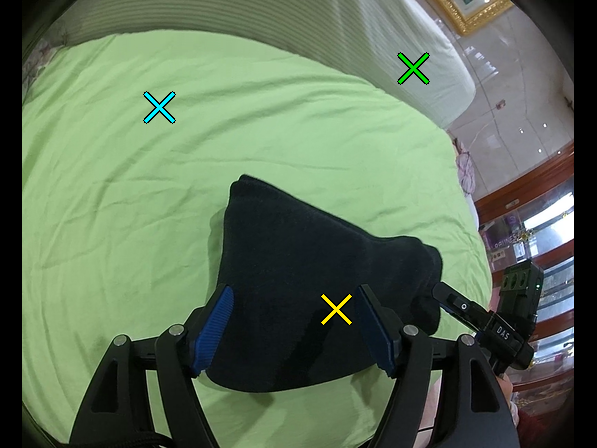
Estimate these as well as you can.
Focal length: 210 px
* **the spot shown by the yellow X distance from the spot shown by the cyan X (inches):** 11.0
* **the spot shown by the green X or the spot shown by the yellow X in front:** spot shown by the yellow X
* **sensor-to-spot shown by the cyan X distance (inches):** 7.0
